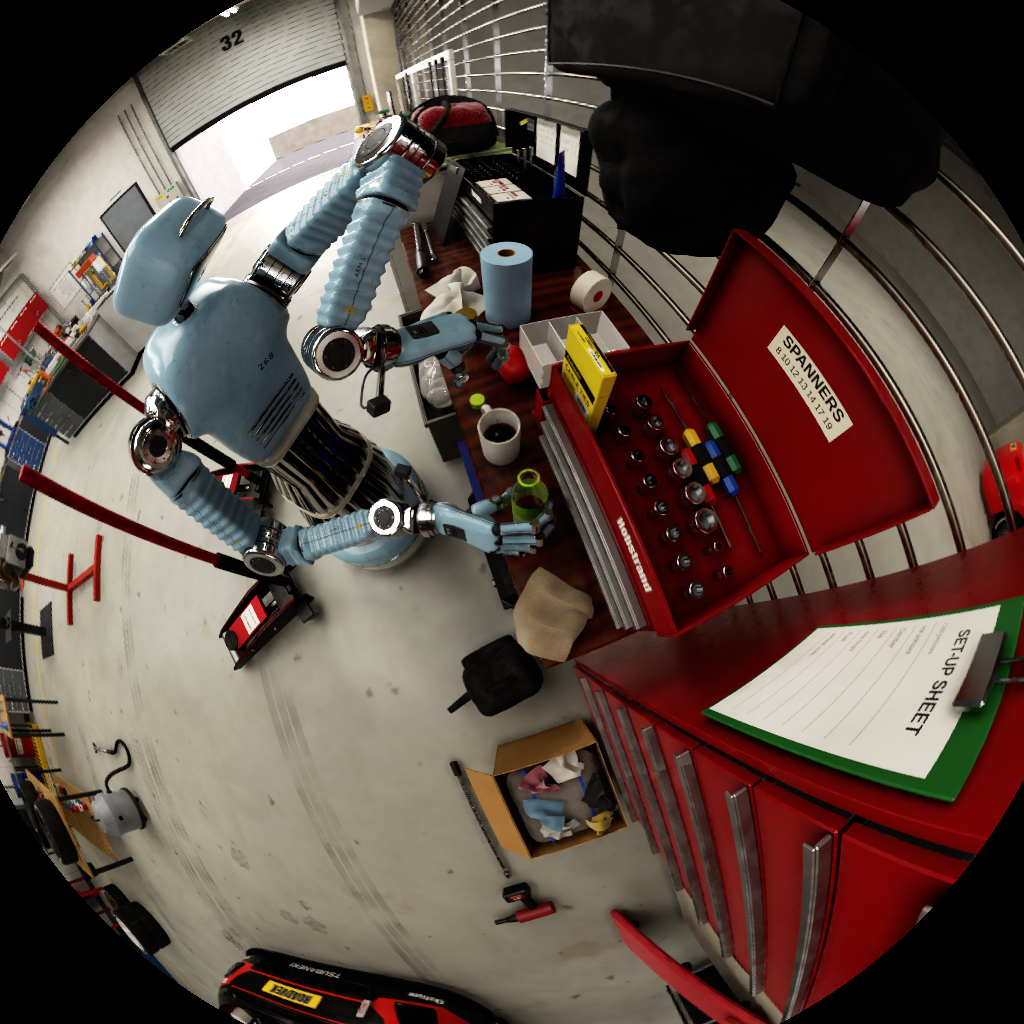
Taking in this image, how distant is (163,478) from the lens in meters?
0.35

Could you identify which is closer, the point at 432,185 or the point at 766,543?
the point at 766,543

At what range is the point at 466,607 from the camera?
4.315 ft

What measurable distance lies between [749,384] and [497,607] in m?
1.14

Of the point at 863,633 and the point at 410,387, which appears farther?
the point at 410,387

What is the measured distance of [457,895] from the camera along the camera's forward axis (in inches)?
34.23

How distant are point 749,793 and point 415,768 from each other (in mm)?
1354

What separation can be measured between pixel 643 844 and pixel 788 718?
150.7cm

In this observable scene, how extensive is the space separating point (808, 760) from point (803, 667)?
16.5 centimetres

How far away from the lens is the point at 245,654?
44.84 inches

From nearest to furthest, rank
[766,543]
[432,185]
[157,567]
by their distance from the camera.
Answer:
[766,543]
[432,185]
[157,567]

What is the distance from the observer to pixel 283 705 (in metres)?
1.16

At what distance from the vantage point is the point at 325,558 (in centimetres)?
138.0

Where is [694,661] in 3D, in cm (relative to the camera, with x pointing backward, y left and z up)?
(-55.4, -34.4, -28.2)

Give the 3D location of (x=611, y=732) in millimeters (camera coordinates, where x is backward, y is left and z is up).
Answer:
(-679, -233, -515)

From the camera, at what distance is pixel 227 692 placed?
116.1 cm

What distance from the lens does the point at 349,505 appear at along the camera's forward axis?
37.77 inches

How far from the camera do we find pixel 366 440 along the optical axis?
0.95 metres

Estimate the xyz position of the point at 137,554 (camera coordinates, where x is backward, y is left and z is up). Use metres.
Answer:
(-1.378, 2.574, -0.292)

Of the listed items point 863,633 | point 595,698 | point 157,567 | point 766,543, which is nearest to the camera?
point 863,633

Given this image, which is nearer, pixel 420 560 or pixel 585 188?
pixel 585 188

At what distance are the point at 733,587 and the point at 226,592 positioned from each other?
2014 mm

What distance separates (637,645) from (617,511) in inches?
26.94
